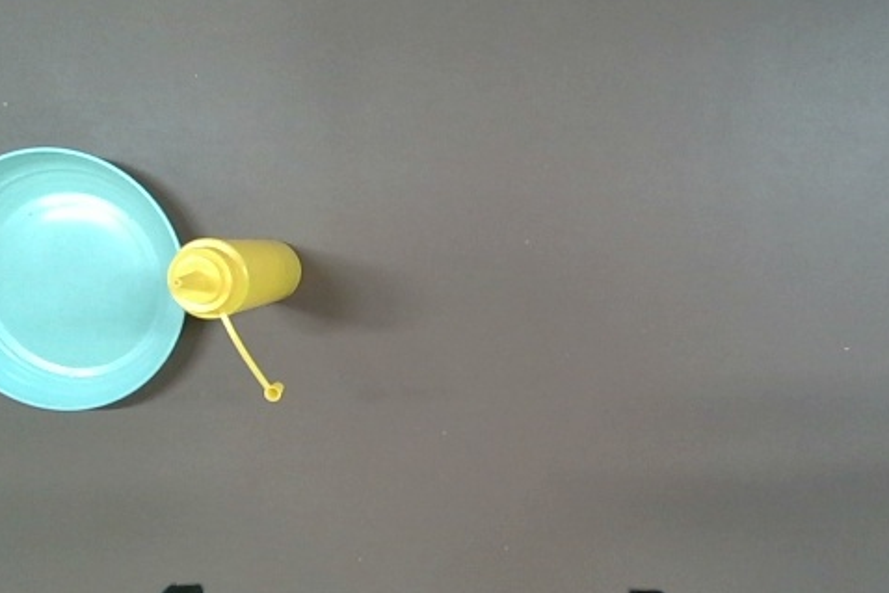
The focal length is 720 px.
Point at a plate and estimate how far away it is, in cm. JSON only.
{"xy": [53, 248], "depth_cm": 55.2}
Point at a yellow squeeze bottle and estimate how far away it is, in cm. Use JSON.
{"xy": [218, 279], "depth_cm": 41.1}
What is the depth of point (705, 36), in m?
0.531
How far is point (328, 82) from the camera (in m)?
0.537
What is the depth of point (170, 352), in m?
0.570
